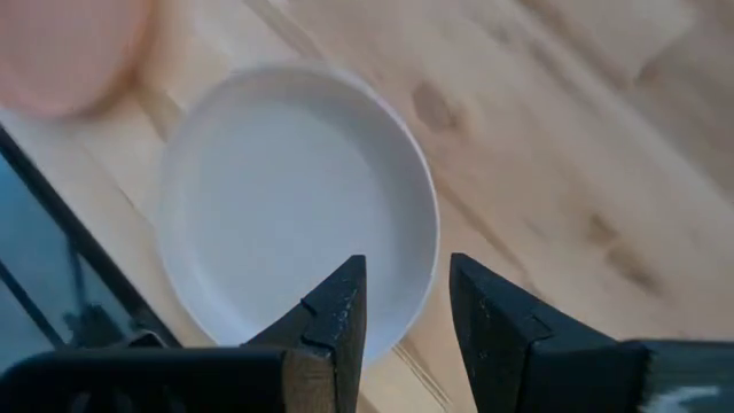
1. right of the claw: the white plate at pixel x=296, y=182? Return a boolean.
False
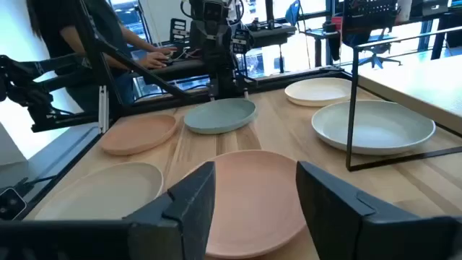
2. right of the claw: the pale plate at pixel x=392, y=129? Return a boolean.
True
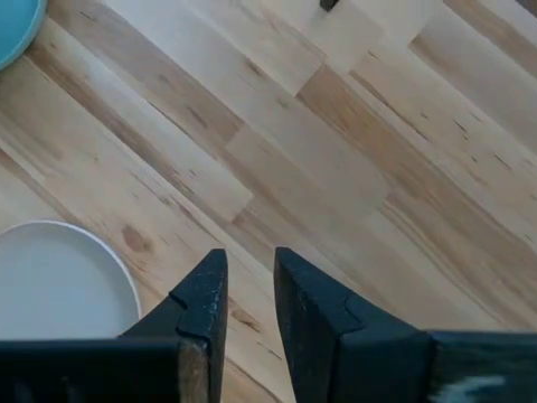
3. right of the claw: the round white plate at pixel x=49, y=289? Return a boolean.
False
